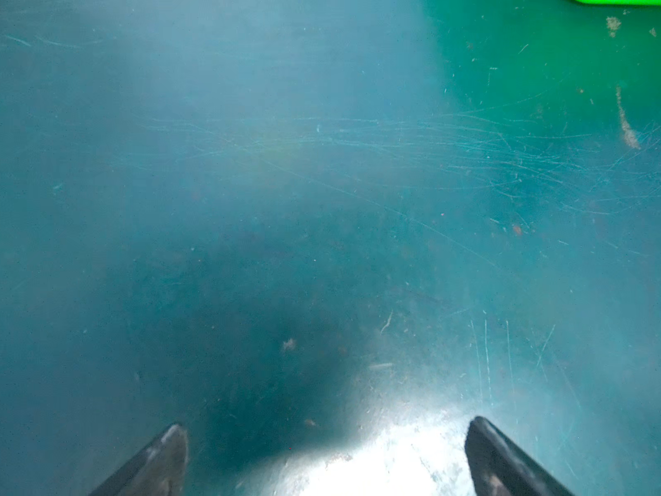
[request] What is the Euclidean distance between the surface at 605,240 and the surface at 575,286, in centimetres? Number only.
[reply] 4.3
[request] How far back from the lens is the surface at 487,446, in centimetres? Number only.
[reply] 7.7
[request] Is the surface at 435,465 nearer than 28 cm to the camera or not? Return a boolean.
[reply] True
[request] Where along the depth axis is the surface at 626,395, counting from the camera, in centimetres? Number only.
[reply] 16.9
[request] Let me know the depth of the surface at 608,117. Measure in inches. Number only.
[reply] 8.9
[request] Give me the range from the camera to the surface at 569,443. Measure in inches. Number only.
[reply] 6.1
